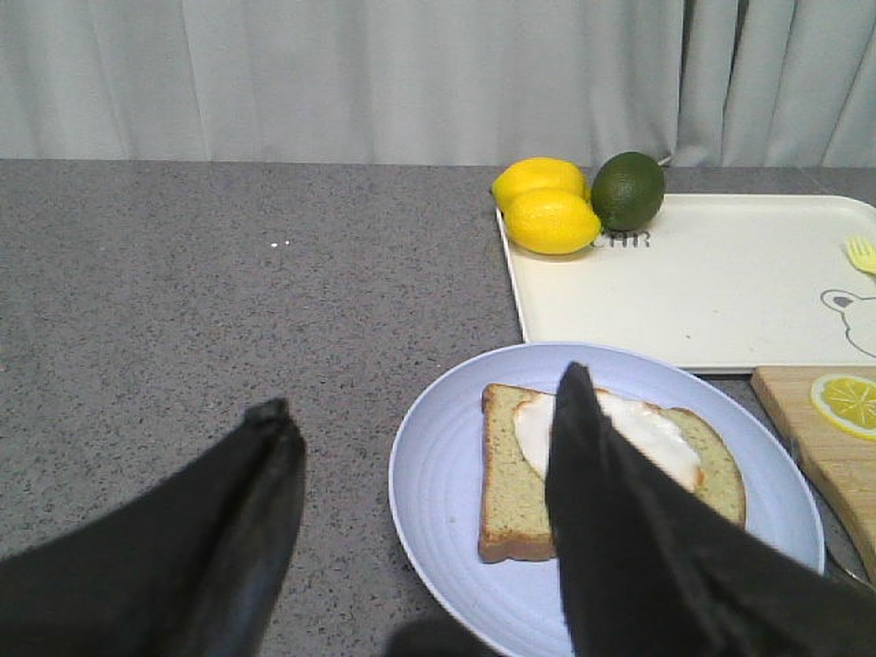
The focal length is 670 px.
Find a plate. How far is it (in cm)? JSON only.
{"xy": [507, 601], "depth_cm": 33.3}
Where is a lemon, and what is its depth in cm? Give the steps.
Pixel: (552, 222)
Endpoints: (505, 221), (598, 221)
Size in pixels = 598 - 505 = 93 px
Actual size ≈ 8.0 cm
Depth = focal length × actual size / size in pixels = 670 × 8.0 / 93 = 57.6 cm
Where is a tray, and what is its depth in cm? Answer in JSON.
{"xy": [734, 284], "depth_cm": 57.4}
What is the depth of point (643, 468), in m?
0.090
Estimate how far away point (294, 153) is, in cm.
74.4
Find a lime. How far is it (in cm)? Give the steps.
Pixel: (627, 190)
Endpoints: (628, 152), (628, 230)
Size in pixels = 230 - 152 = 78 px
Actual size ≈ 7.3 cm
Depth = focal length × actual size / size in pixels = 670 × 7.3 / 78 = 62.7 cm
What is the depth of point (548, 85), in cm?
71.7
